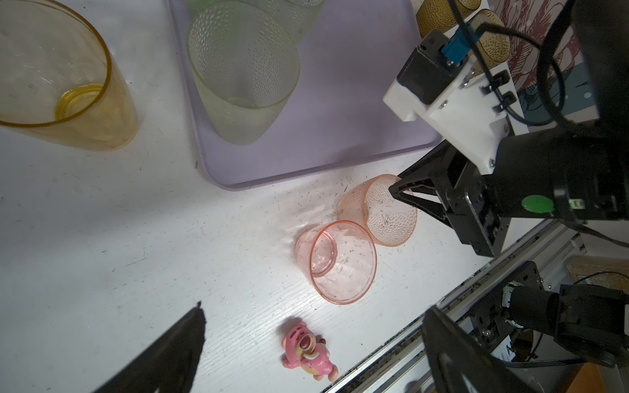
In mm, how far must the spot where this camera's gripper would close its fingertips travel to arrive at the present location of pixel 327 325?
214

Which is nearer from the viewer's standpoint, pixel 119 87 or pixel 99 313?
pixel 119 87

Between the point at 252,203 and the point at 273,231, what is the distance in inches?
1.59

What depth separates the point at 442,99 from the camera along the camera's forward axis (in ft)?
0.484

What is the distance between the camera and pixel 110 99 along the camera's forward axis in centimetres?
15.7

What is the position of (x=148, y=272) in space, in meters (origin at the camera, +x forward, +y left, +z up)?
(0.219, 0.163, -0.075)

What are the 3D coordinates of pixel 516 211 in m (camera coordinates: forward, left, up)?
(0.155, -0.143, -0.013)

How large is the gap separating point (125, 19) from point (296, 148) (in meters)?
0.223

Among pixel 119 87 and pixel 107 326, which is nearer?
pixel 119 87

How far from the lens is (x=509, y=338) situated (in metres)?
0.391

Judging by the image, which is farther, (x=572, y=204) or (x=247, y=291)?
(x=247, y=291)

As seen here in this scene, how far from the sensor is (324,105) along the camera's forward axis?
310 mm

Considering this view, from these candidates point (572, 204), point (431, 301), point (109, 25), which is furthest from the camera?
point (431, 301)

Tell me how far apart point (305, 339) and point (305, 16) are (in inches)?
12.86

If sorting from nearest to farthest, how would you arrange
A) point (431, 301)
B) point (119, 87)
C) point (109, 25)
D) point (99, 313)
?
point (119, 87) < point (99, 313) < point (109, 25) < point (431, 301)

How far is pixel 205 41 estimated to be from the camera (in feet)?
0.543

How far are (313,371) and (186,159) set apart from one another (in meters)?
0.254

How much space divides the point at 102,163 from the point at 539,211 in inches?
14.28

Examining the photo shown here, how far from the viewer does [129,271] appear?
21.4 cm

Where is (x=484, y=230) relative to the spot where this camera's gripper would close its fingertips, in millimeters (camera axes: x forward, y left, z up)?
(63, -123, 25)

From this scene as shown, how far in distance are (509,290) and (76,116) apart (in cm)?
58.8

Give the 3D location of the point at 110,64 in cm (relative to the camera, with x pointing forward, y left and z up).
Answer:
(15.2, 14.0, 8.2)

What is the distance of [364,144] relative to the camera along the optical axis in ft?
1.075

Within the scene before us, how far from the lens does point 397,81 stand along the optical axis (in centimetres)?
15.7

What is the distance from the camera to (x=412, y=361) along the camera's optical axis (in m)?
0.320

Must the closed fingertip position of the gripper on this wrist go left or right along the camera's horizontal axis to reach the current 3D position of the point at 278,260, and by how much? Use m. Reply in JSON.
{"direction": "left", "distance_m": 0.041}

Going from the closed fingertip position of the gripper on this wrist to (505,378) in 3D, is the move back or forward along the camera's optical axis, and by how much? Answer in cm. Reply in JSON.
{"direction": "back", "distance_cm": 3.3}
